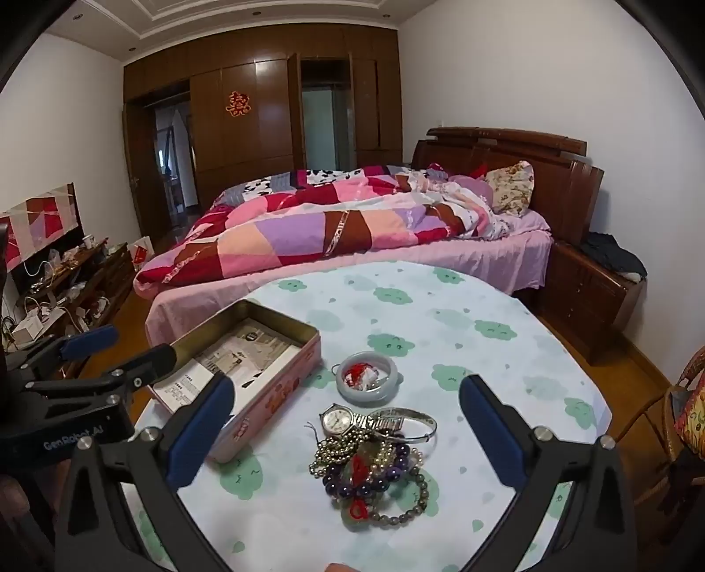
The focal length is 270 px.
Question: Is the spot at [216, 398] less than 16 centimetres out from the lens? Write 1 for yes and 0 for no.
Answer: 1

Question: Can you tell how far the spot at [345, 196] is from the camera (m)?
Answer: It's about 1.216 metres away.

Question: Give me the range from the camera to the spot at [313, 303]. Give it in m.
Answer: 0.462 metres, roughly.

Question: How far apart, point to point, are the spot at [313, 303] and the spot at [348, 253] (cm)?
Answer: About 55.7 centimetres.

